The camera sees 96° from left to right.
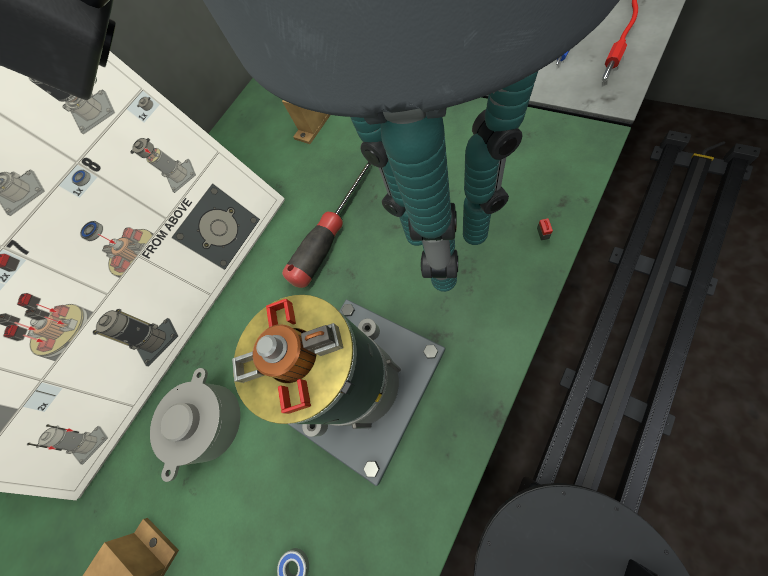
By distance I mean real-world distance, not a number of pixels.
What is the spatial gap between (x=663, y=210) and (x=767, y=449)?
763mm

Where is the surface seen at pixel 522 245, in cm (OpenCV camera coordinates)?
(15.3, -4.7, 37.9)

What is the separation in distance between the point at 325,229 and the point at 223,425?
239 mm

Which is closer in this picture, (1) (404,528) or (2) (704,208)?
(1) (404,528)

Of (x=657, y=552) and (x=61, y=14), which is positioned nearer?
(x=61, y=14)

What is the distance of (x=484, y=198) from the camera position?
177 mm

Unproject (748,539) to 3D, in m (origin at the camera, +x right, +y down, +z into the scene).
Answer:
(0.916, 0.632, 0.864)

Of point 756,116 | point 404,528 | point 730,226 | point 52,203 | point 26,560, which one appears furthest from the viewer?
point 756,116

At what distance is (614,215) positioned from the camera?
124.0 centimetres

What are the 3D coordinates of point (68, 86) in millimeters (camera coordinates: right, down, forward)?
(-79, -51, 86)

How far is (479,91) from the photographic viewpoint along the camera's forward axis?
0.065 m

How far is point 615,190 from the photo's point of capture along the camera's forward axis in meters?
1.273

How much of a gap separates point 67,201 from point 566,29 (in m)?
0.441

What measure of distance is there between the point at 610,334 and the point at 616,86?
897 mm

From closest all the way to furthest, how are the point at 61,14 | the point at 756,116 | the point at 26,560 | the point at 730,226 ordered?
the point at 61,14, the point at 26,560, the point at 730,226, the point at 756,116

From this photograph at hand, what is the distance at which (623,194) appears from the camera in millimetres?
1261

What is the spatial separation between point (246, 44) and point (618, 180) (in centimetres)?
155.7

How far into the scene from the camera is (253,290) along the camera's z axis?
17.08 inches

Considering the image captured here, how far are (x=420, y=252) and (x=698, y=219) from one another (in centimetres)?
130.0

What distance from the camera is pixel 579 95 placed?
43.4 centimetres

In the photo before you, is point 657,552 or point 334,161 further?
point 657,552

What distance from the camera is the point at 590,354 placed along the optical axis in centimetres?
105.7

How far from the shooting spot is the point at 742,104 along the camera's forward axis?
1.243 metres
